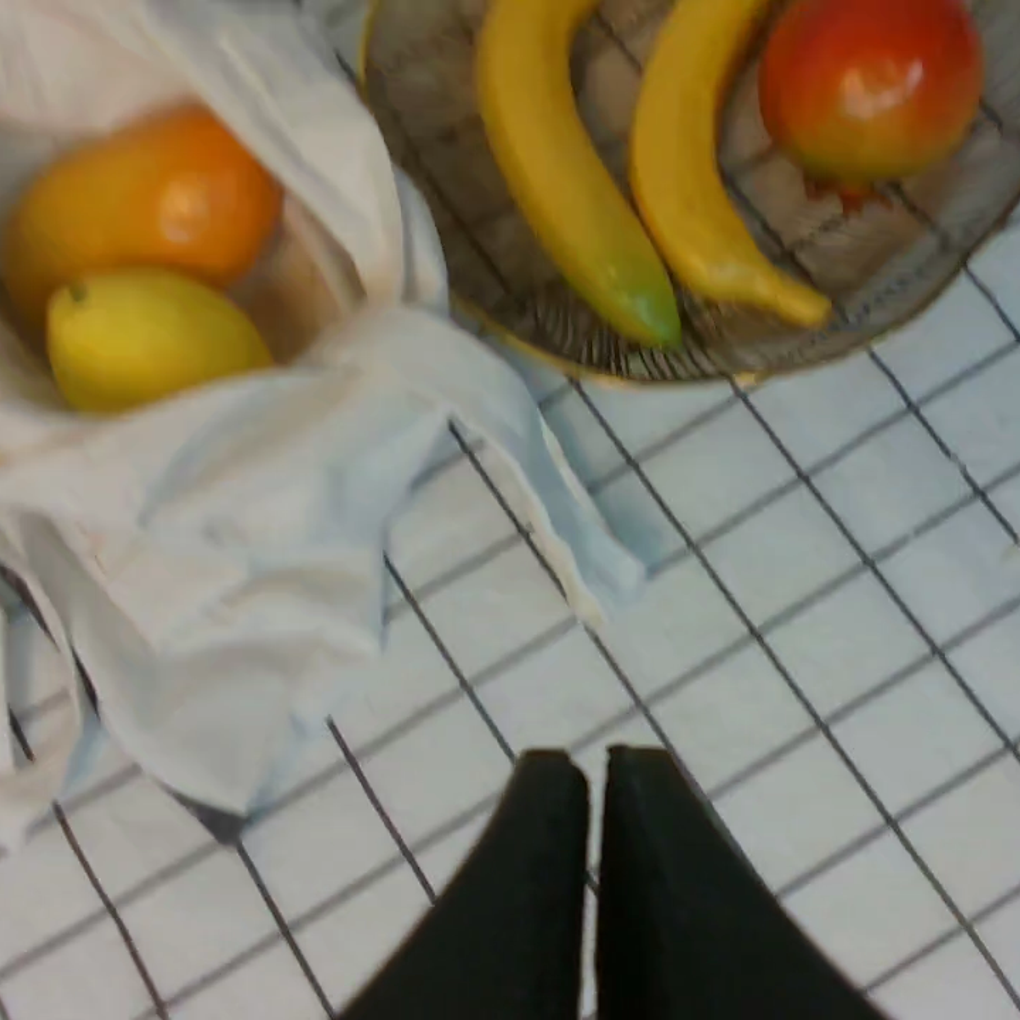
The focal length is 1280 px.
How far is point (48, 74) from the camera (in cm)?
44.5
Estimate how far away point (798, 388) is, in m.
0.466
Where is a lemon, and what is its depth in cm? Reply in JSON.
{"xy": [150, 339], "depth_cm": 39.3}
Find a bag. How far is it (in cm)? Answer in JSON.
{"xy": [191, 540], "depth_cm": 38.6}
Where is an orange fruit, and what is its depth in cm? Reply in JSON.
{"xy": [142, 211], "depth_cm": 42.7}
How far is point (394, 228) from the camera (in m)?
0.405
